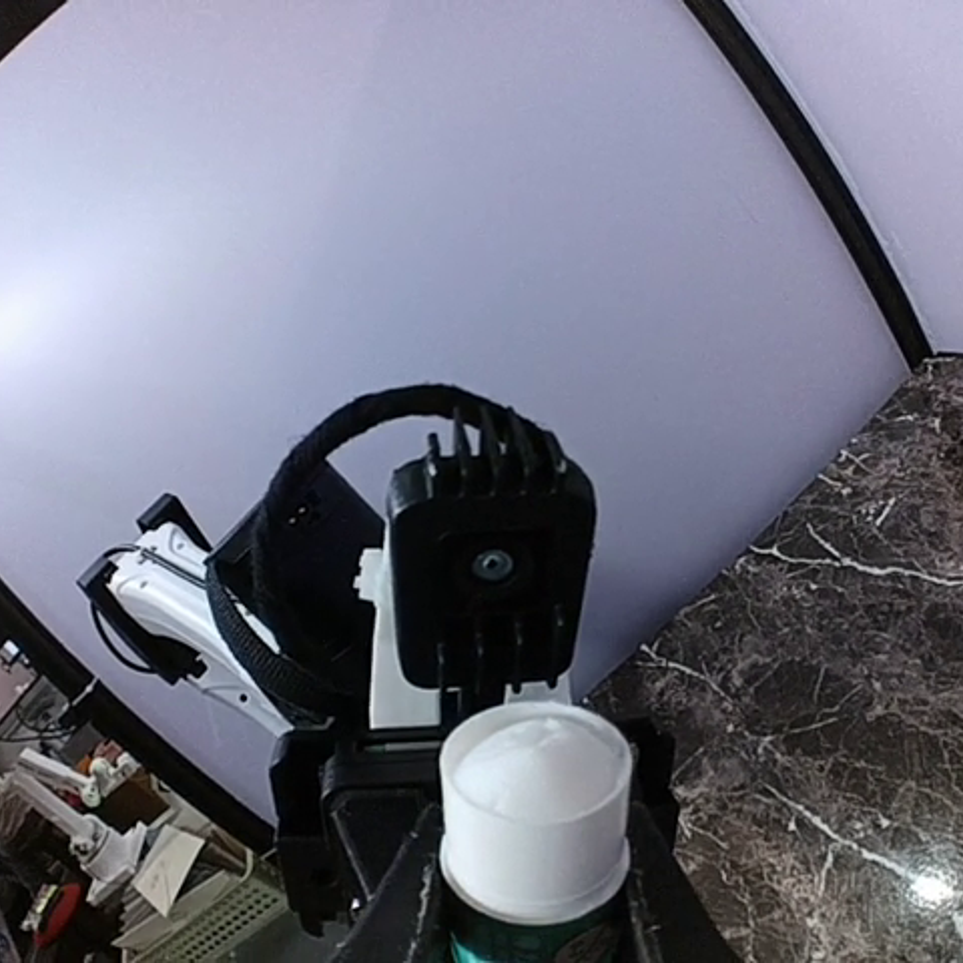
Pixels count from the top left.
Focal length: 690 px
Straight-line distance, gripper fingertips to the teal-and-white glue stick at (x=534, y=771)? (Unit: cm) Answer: ~3 centimeters
